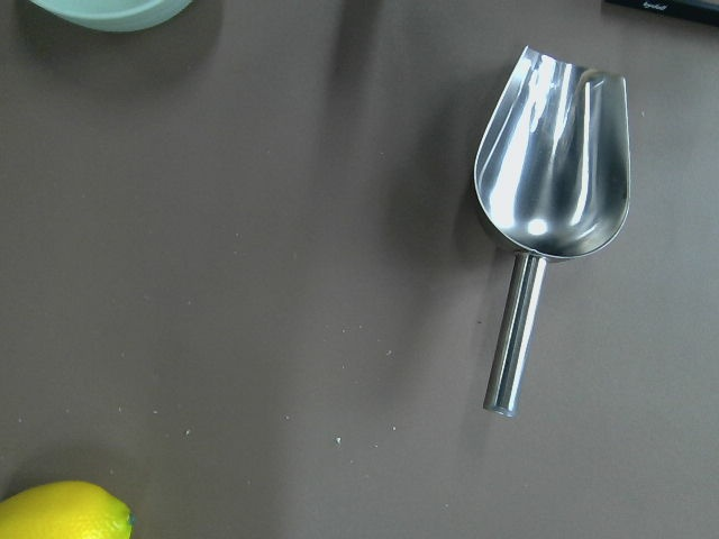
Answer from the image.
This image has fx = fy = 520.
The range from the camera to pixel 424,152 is 0.35 metres.
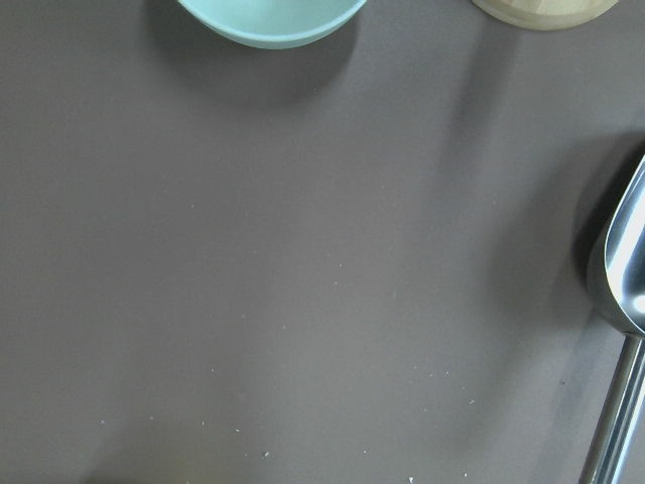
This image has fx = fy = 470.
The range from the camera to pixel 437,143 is 0.31 metres.
